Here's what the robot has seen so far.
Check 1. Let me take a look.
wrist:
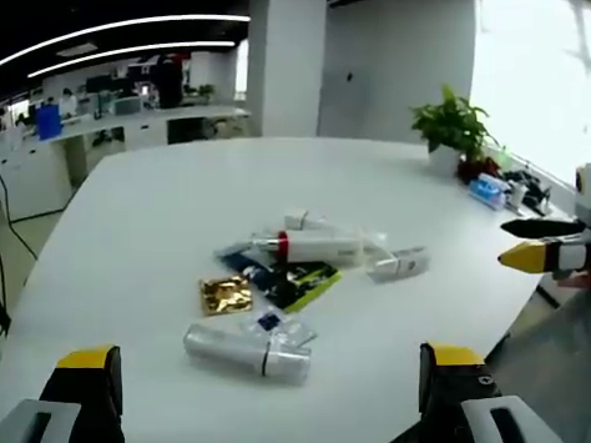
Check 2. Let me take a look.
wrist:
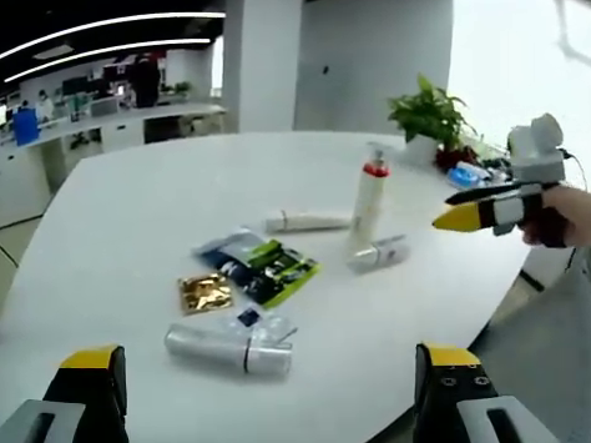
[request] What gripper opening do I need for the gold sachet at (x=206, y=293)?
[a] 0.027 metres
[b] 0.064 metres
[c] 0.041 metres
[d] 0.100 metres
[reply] [b] 0.064 metres
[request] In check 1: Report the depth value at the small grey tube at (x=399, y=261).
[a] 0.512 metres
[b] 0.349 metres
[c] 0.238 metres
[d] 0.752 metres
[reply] [b] 0.349 metres
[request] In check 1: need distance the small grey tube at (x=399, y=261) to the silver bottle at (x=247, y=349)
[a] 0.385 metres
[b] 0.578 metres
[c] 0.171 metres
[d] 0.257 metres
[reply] [d] 0.257 metres
